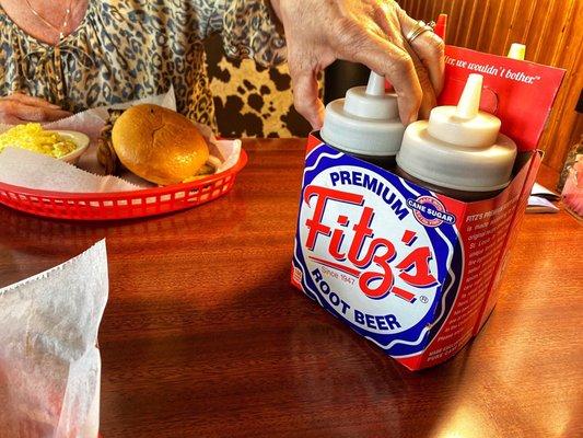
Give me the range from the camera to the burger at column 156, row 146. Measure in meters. 0.699m
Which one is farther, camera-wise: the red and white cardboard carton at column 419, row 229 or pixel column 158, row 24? pixel column 158, row 24
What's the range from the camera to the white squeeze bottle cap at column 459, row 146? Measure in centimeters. 43.7cm
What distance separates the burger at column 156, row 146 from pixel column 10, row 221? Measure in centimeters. 15.0cm
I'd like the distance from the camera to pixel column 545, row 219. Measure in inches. 28.4in
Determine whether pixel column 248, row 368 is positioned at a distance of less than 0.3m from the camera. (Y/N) N
